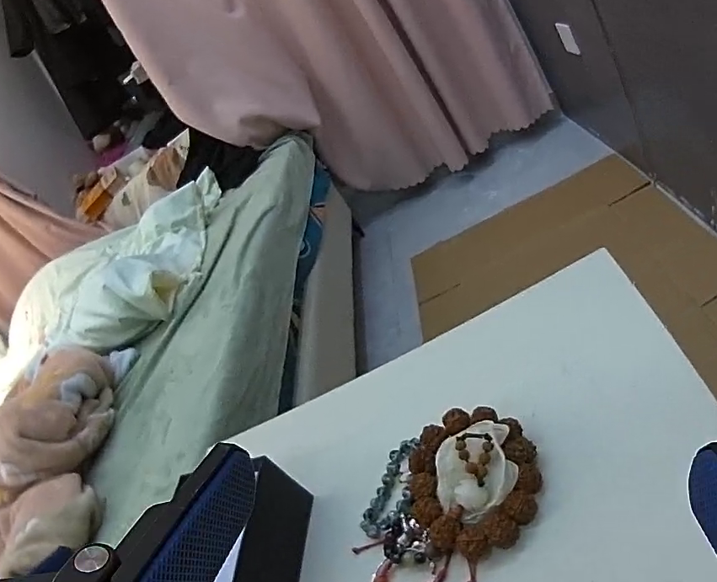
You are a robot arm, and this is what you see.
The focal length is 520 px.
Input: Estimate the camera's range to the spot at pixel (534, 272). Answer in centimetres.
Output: 113 cm, roughly.
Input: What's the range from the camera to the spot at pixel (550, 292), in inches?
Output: The spot at pixel (550, 292) sits about 15 in away.
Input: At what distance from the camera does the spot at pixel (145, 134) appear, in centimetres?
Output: Roughly 215 cm.
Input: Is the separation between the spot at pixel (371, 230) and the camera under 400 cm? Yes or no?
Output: yes
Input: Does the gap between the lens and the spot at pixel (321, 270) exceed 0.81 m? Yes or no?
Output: yes
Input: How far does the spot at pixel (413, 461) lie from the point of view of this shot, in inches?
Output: Its depth is about 12 in.
